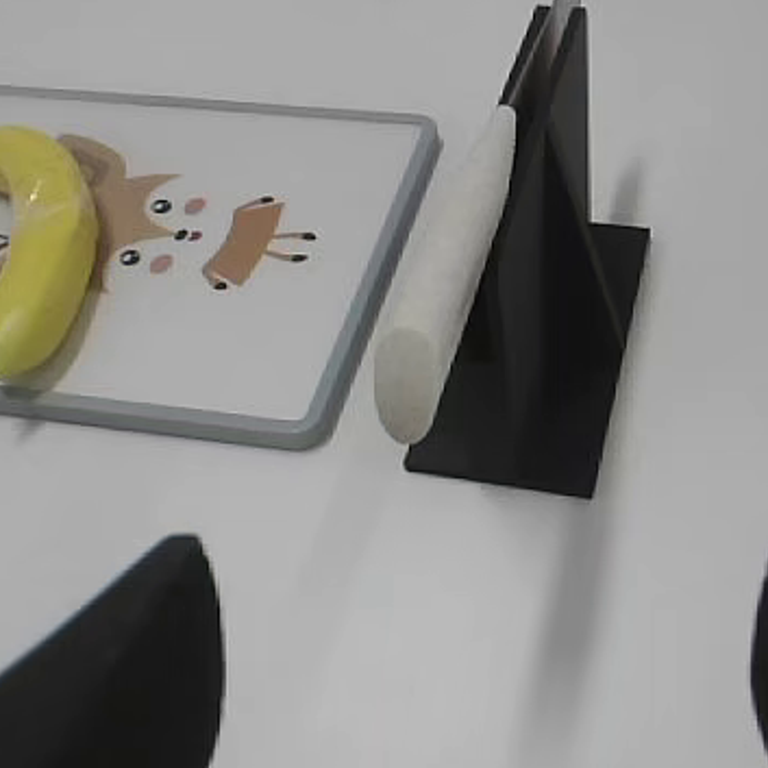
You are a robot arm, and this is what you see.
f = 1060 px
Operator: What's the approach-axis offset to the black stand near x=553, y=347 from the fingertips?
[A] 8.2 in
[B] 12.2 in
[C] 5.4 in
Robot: [B] 12.2 in
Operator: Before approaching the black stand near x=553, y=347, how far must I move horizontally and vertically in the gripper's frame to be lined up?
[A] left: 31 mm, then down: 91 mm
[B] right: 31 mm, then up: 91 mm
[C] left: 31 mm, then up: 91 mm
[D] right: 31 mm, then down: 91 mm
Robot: [D] right: 31 mm, then down: 91 mm
